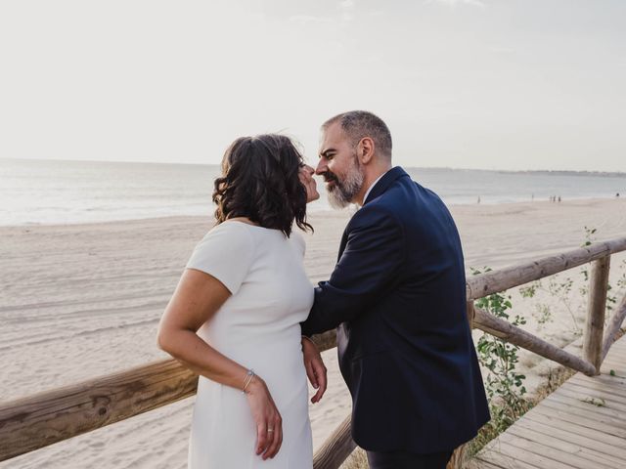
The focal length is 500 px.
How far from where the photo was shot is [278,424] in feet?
4.96

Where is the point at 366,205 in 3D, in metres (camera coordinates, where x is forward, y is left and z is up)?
(1.71, -0.18, 0.10)

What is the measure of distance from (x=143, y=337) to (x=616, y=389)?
23.6 feet

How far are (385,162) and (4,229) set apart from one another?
79.7 feet

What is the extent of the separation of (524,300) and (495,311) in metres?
5.64

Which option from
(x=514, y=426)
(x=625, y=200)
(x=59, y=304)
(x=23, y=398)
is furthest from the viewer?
(x=625, y=200)

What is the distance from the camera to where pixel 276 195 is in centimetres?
158

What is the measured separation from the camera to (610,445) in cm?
366

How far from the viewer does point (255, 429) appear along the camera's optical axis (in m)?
1.50

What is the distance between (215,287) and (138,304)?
1004 cm

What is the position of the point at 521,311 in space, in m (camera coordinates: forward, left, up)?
(9.27, -3.89, -1.43)

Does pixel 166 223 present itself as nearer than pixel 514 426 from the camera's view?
No

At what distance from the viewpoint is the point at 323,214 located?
33.1m

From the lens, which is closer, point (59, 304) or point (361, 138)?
point (361, 138)

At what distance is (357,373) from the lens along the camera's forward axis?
1.76 meters

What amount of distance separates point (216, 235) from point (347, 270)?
19.2 inches

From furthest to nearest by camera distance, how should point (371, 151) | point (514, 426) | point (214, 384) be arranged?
point (514, 426) > point (371, 151) > point (214, 384)

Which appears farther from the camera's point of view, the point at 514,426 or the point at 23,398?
the point at 514,426

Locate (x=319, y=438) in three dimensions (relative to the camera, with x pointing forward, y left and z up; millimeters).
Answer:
(5359, -68, -2195)

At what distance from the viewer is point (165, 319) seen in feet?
4.61

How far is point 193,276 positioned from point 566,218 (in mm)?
35750

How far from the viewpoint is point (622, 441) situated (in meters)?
3.71

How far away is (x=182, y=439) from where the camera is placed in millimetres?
5484
